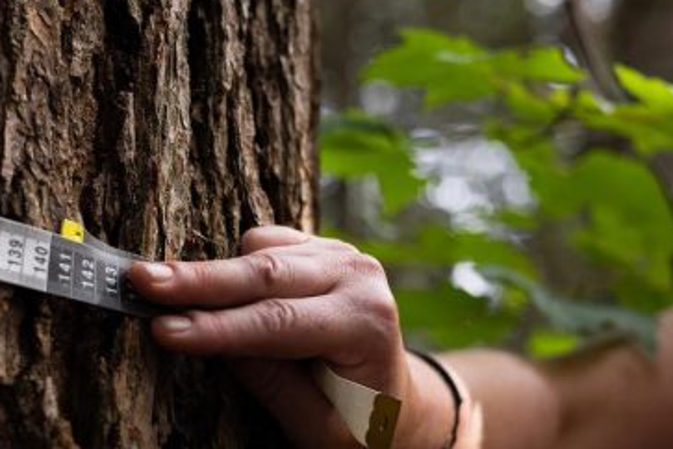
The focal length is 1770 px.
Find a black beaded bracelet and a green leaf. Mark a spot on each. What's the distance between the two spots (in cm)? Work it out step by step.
Black beaded bracelet: at (449, 438), depth ≈ 80.7 cm
Green leaf: at (466, 67), depth ≈ 88.2 cm
Gap in the image plane ≈ 18.1 cm
Depth gap = 88.2 - 80.7 = 7.5 cm
Distance = √(gap in the image plane² + depth gap²) = √(18.1² + 7.5²) = 19.6 cm
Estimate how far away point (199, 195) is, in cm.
69.0
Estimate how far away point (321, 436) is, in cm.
69.9
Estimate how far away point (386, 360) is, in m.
0.705
